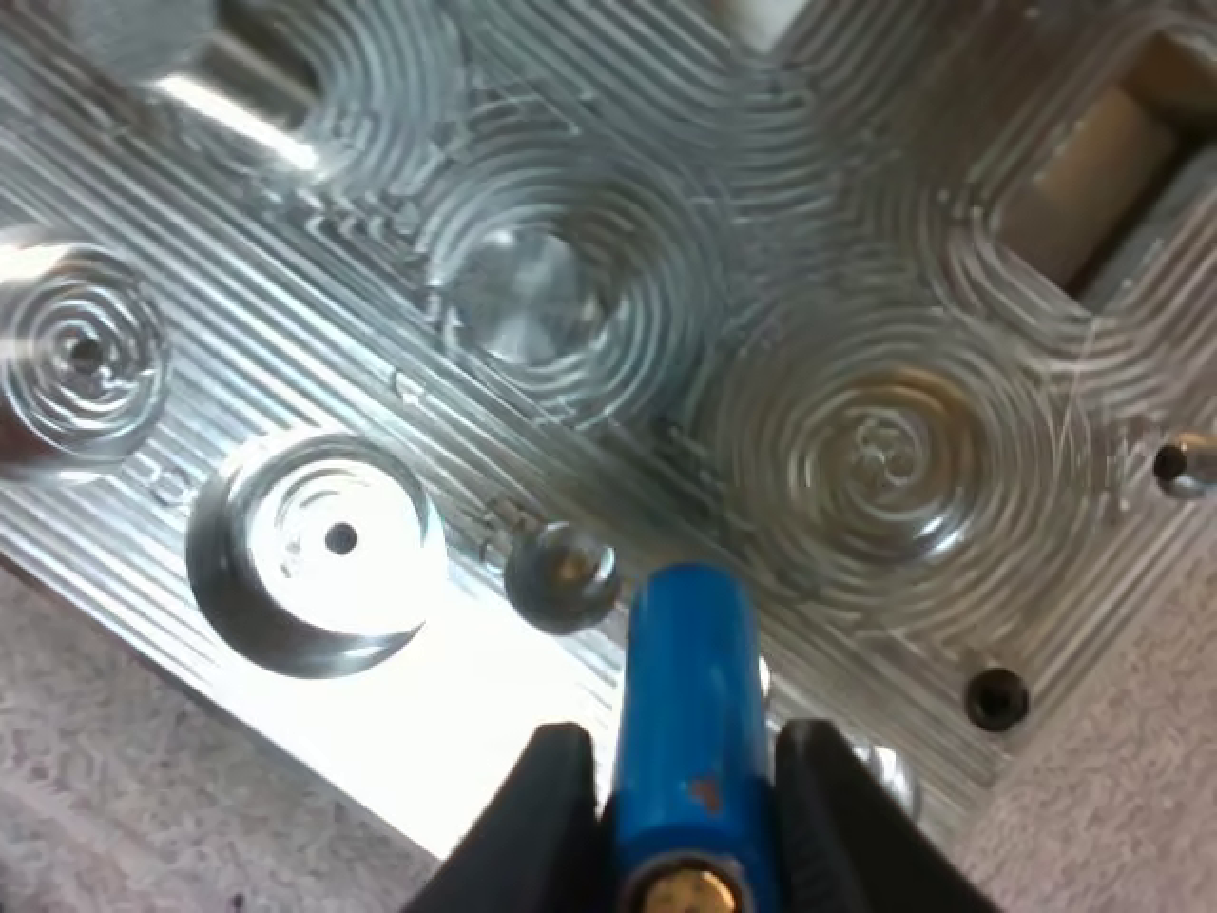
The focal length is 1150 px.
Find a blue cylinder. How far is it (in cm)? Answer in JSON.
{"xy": [691, 790], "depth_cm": 10.3}
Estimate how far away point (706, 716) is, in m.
0.11
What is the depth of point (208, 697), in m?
0.19
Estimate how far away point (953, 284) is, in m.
0.18
